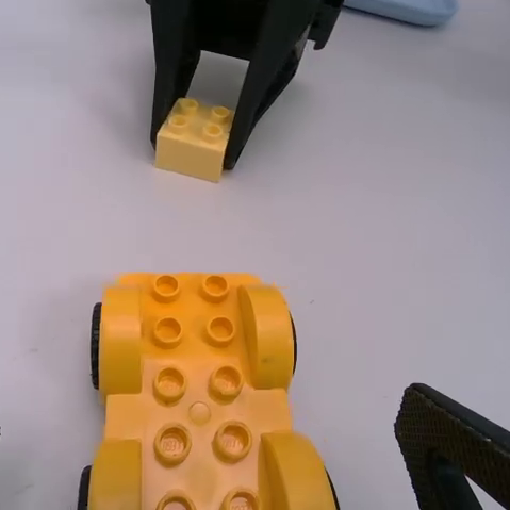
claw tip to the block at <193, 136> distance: 5.3 inches
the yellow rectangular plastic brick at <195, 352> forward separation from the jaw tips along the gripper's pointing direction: 1.2 inches
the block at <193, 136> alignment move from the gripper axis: left: 0.1 inches and up: 1.5 inches
